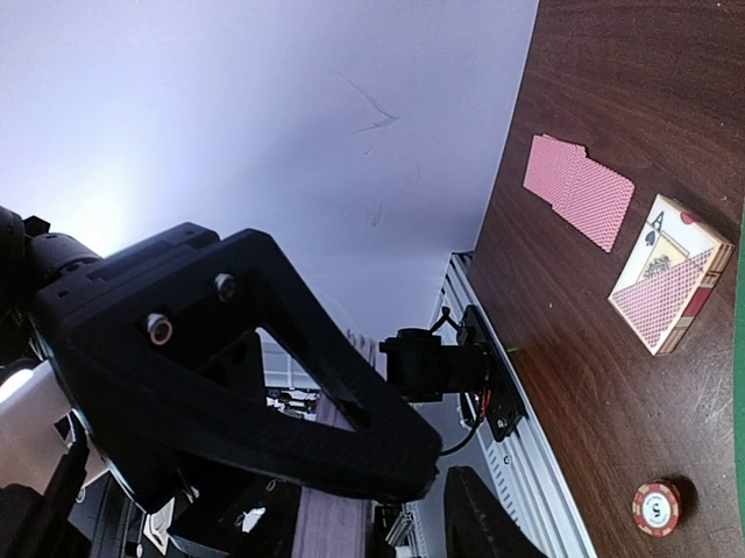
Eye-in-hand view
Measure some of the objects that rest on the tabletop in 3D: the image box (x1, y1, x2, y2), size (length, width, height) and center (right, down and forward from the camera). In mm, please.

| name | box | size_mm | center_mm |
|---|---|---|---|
| playing card box | [609, 195, 735, 355] | [90, 63, 21] | [203, -2, 214] |

